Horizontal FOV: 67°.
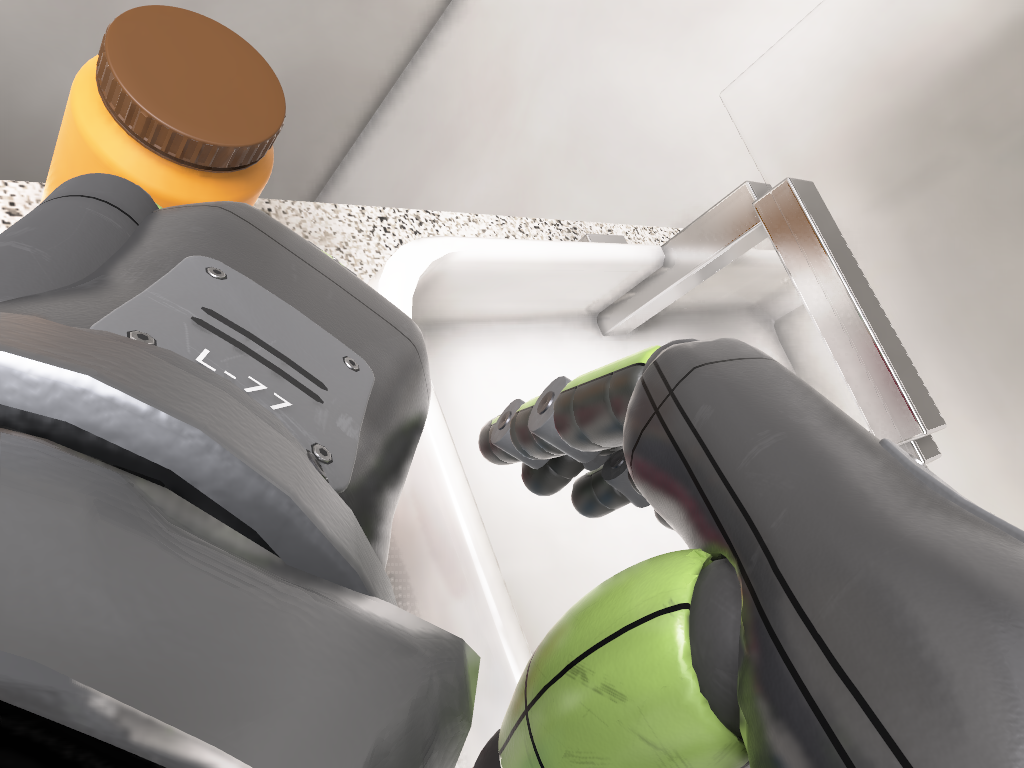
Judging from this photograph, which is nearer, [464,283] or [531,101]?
[464,283]

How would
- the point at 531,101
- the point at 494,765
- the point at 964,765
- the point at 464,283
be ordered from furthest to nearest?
the point at 531,101
the point at 464,283
the point at 494,765
the point at 964,765

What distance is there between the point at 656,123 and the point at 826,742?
0.874 m

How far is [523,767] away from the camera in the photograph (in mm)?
107

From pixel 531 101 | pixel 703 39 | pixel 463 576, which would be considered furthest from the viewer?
pixel 531 101

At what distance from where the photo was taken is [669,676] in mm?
92

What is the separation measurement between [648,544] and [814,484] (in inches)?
18.08

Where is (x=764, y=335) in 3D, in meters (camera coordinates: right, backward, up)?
(0.255, -0.773, 0.049)

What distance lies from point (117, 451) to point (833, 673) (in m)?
0.067

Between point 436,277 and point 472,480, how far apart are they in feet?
0.412

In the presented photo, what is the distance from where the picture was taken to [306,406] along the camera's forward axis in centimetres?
10.1

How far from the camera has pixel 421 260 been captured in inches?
16.08

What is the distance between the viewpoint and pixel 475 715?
0.353 meters

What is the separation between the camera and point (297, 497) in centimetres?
4.6

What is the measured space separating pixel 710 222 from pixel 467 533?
0.986 feet

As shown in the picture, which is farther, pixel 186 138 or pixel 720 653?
pixel 186 138

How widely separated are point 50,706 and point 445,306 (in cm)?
47.2

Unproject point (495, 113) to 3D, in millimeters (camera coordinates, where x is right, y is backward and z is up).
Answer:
(-23, -1061, 375)

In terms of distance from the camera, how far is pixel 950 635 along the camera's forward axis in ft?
0.230

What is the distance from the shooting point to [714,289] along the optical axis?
67.1 centimetres

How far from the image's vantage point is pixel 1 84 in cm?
95.9

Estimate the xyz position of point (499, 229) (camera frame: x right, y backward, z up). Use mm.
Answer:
(-10, -623, 126)

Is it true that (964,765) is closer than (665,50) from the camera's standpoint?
Yes
